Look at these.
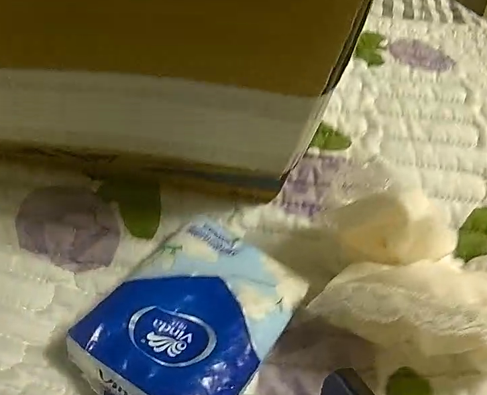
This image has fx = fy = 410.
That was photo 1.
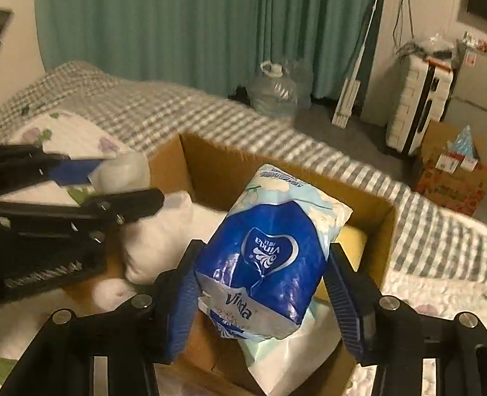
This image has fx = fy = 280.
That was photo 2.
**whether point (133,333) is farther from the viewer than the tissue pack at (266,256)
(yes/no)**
no

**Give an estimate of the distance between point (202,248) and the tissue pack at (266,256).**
0.026 m

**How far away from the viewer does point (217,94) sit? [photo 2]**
1.847 m

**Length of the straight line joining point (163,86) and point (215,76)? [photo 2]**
1.299 m

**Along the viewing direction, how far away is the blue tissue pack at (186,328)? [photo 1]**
0.119 m

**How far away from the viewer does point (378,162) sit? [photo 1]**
0.196 m

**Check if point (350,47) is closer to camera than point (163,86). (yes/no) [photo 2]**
no

